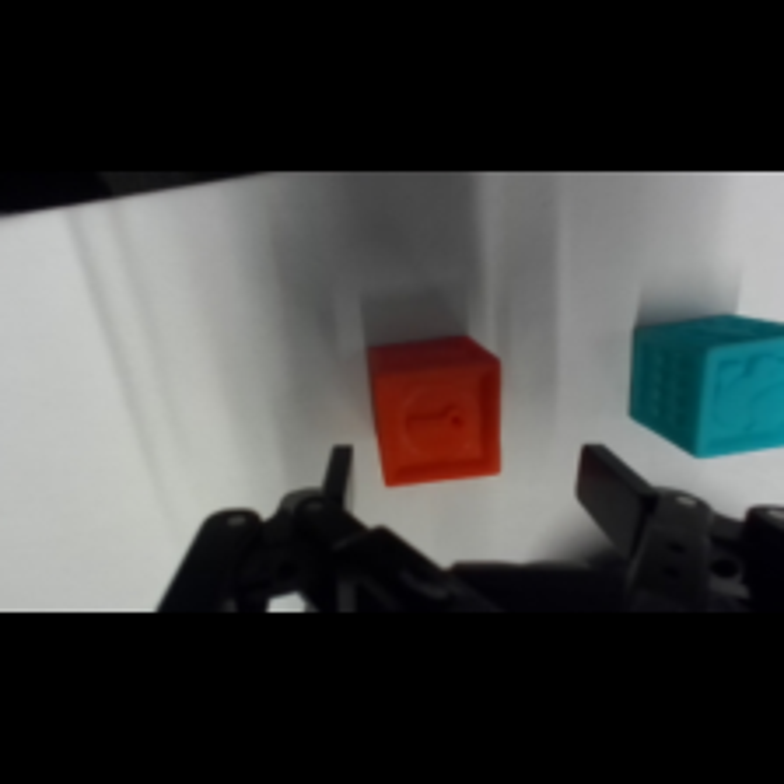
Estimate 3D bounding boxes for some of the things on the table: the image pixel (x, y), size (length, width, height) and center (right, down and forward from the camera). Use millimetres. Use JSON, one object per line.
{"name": "red cube block", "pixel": [435, 404], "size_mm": [60, 56, 49], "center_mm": [19, 7, 213]}

